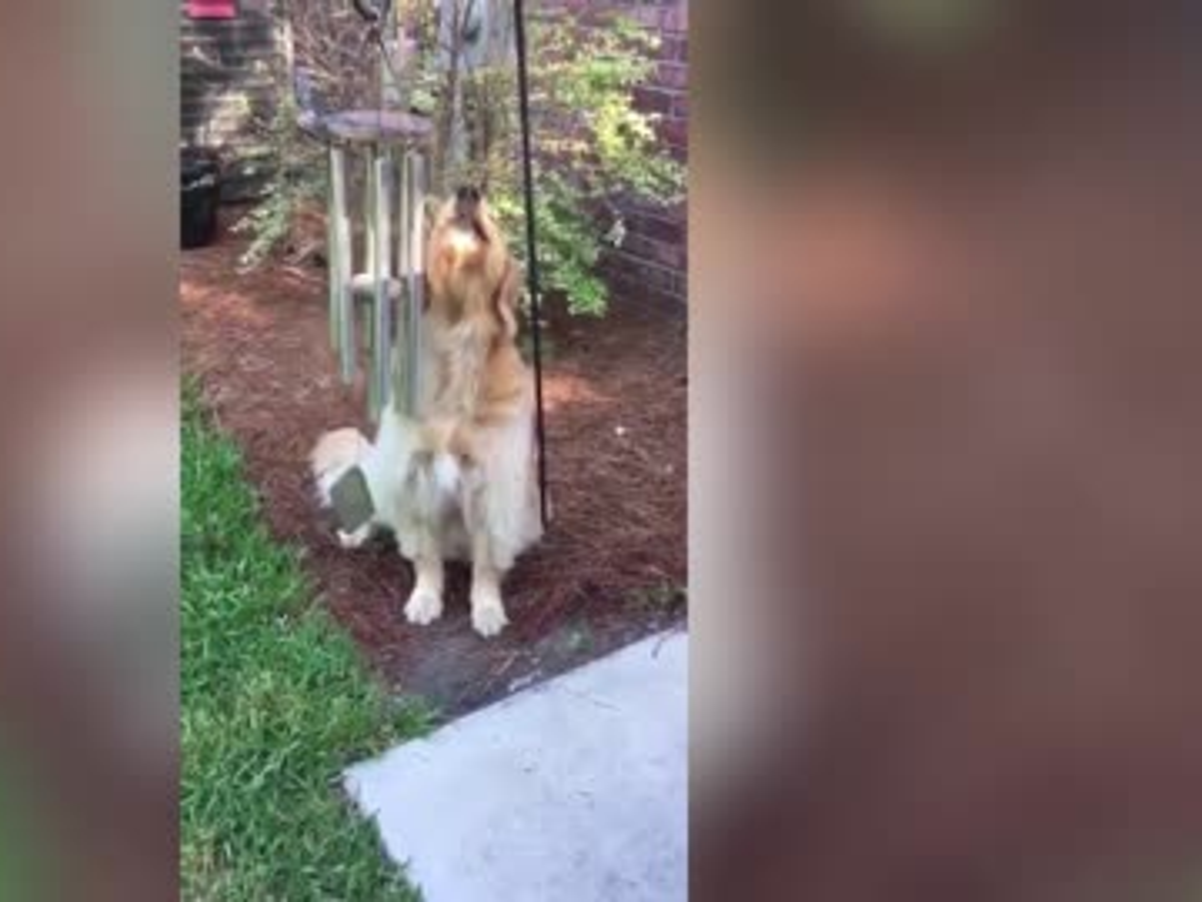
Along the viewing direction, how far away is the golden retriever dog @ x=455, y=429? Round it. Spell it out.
thirteen feet
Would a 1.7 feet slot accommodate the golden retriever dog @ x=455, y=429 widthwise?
yes
